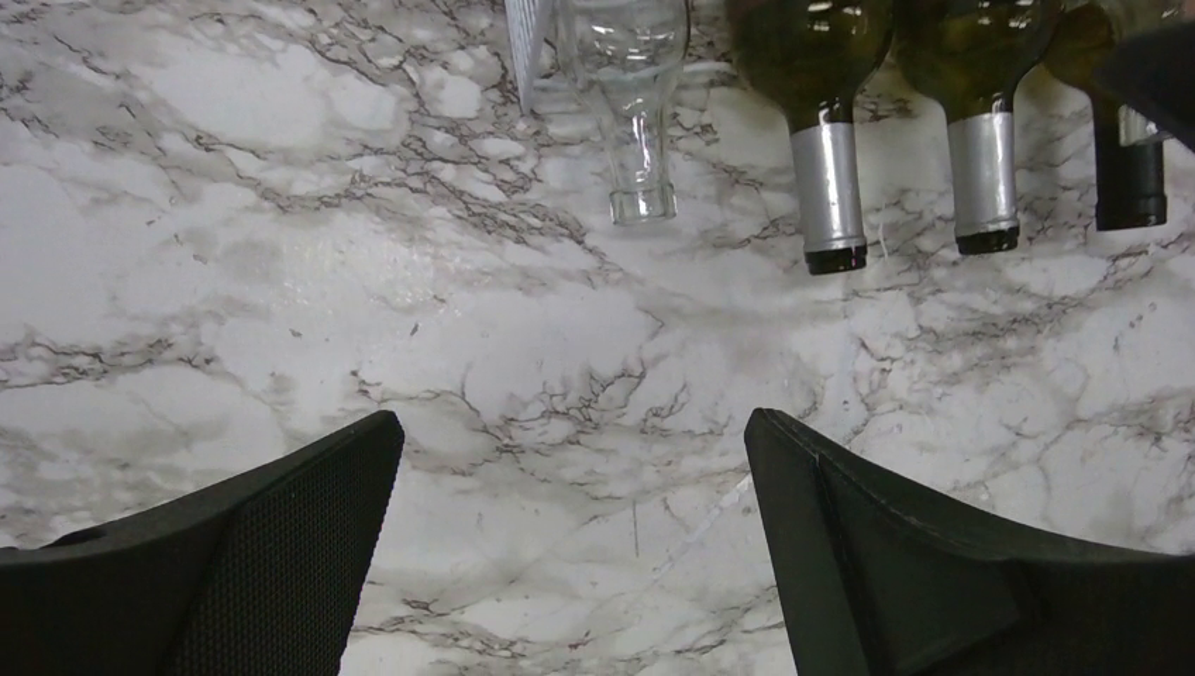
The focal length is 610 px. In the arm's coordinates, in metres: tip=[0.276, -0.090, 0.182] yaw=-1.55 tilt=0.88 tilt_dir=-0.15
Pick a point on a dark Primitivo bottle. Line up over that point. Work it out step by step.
Dark Primitivo bottle: at (1130, 168)
Spot straight below the gripper: (521, 379)
Gap right in the image ~ 0.314 m
Gap up in the image ~ 0.108 m
Image right, in the arm's axes = (cos(yaw), sin(yaw)) = (cos(-1.55), sin(-1.55)) = (0.021, -1.000)
Image up, in the arm's axes = (-sin(yaw), cos(yaw)) = (1.000, 0.021)
Move = gap right * image right + gap up * image up = 0.314 * (0.021, -1.000) + 0.108 * (1.000, 0.021) = (0.115, -0.312) m
Target = tip + move = (0.276, -0.090) + (0.115, -0.312) = (0.391, -0.402) m
Length of the move = sqrt(0.115**2 + (-0.312)**2) = 0.333 m
Lined up before the move (within 0.02 m)? 0.333 >= 0.02, so no
